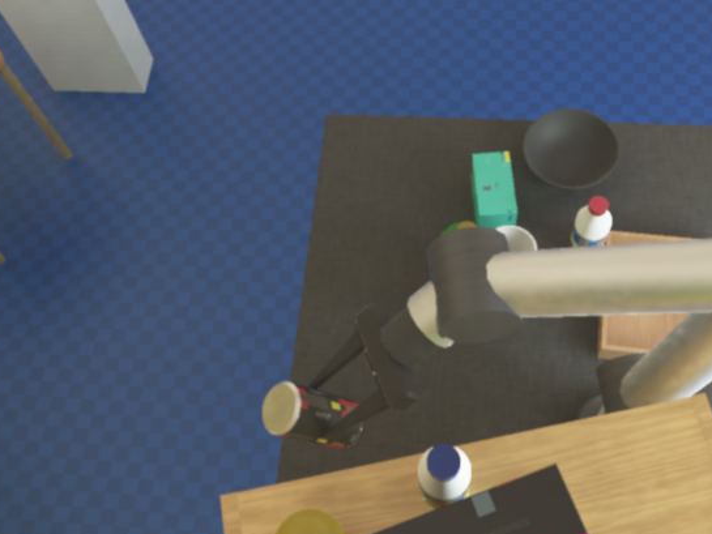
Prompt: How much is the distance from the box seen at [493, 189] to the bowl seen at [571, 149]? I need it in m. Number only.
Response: 0.22

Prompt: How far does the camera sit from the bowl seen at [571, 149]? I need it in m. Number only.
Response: 1.54

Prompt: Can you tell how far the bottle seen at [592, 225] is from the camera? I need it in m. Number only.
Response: 1.32

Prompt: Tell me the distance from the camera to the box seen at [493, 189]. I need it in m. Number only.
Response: 1.43

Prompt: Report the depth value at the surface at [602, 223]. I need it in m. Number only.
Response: 1.32

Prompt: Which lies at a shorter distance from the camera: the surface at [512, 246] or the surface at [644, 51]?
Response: surface at [512, 246]

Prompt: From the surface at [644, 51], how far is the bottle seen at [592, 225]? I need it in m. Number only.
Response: 1.48

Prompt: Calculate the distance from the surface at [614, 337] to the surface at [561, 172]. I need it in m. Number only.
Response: 0.33

